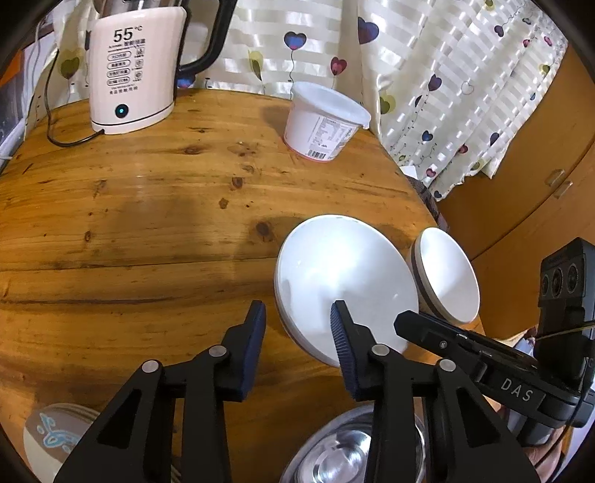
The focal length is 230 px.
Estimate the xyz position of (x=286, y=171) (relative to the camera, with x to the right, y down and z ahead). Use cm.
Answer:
(-1.2, -9.8, 27.8)

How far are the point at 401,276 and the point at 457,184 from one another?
0.899 m

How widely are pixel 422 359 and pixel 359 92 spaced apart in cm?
53.6

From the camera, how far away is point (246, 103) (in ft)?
1.166

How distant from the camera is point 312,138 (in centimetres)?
27.9

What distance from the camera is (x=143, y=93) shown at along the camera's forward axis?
19.4 cm

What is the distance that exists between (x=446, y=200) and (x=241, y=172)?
37.67 inches

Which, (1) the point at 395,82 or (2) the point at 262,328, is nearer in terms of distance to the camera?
(2) the point at 262,328

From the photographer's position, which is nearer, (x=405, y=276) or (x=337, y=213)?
(x=405, y=276)

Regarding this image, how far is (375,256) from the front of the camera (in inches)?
7.05

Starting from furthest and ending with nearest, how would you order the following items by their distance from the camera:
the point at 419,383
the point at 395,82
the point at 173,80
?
the point at 395,82 → the point at 173,80 → the point at 419,383

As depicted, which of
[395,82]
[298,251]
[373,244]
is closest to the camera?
[298,251]

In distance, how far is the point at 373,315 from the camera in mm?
163

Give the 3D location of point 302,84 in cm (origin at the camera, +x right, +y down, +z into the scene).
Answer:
(1.0, -23.4, 26.3)

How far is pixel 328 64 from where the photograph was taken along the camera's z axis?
390 millimetres

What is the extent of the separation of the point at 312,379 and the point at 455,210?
994 millimetres

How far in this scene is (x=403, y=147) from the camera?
2.351 ft

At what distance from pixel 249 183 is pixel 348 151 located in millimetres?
220

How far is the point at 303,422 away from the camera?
0.451 feet

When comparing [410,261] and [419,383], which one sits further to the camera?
[410,261]

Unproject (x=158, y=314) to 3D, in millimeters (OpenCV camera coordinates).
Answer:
(-102, 48, 143)

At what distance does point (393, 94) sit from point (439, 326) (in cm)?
58.9

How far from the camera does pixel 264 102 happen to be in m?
0.381
